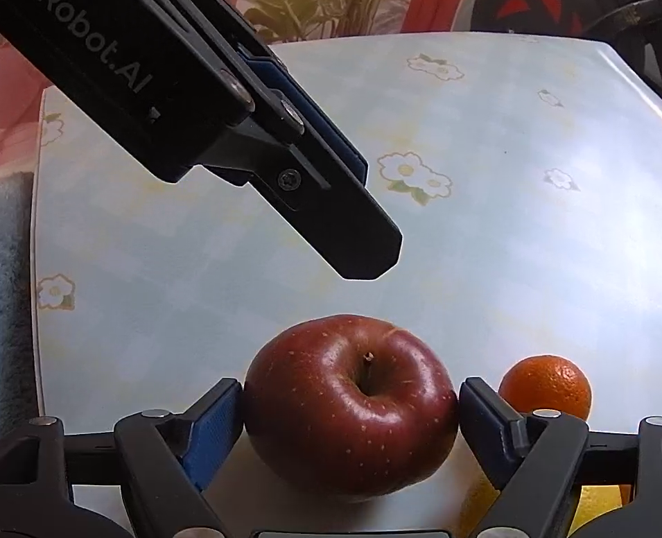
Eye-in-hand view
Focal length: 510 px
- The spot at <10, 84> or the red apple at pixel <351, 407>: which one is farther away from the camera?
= spot at <10, 84>
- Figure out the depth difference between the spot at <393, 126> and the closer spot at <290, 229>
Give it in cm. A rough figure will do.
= 7
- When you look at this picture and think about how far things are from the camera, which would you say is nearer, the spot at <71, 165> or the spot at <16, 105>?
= spot at <71, 165>
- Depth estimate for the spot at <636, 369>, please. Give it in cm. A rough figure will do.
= 22
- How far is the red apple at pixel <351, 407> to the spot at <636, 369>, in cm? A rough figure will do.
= 18
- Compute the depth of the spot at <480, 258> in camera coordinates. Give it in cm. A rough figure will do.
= 26
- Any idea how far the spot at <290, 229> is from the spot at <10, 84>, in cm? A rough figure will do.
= 61
